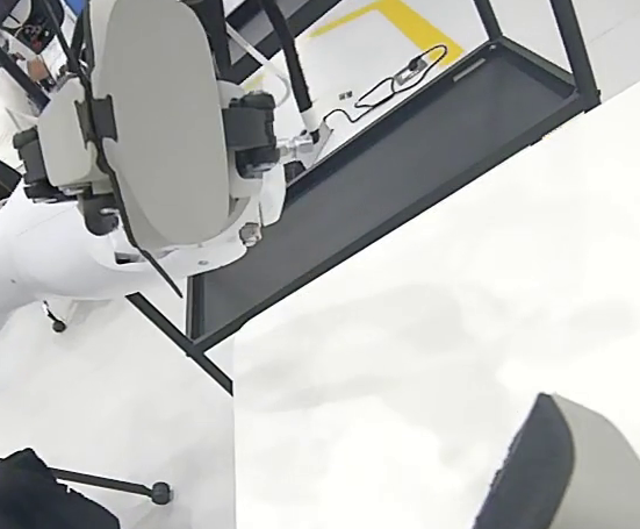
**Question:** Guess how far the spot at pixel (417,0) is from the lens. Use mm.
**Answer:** 2381 millimetres

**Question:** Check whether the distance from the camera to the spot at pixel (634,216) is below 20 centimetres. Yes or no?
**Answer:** No

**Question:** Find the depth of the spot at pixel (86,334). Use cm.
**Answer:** 209.3 centimetres

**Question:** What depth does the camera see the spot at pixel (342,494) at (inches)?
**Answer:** 15.5 inches

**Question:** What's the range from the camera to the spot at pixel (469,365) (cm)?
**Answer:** 41.8 centimetres

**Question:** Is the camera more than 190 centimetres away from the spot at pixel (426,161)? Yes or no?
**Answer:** No

